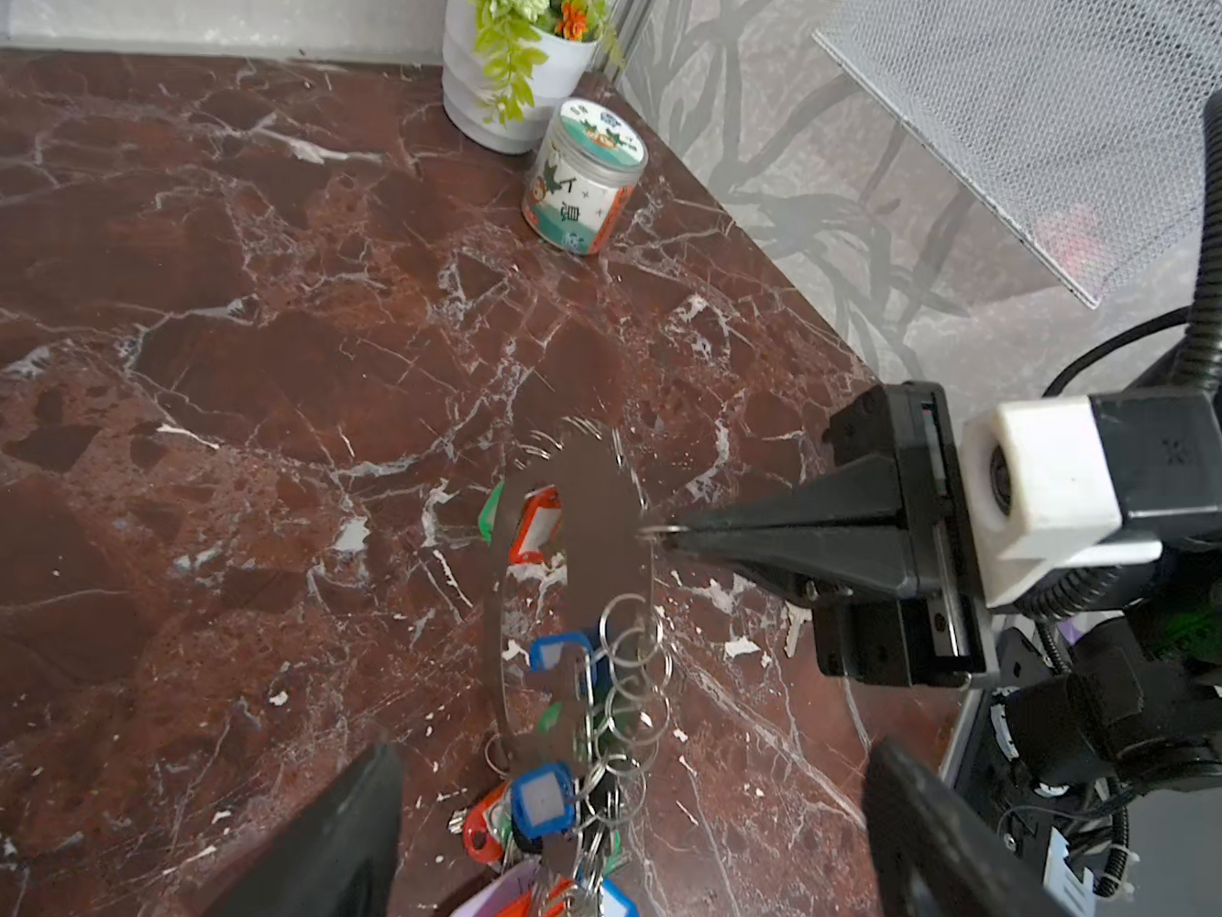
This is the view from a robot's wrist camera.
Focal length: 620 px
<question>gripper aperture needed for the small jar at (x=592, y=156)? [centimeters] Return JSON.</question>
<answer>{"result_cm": 8.0}</answer>
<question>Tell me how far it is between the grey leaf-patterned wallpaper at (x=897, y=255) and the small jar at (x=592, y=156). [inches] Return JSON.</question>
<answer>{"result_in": 15.9}</answer>
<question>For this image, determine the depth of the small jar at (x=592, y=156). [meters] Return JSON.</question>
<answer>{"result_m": 0.483}</answer>
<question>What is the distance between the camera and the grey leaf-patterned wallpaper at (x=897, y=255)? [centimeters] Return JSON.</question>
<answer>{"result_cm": 70.8}</answer>
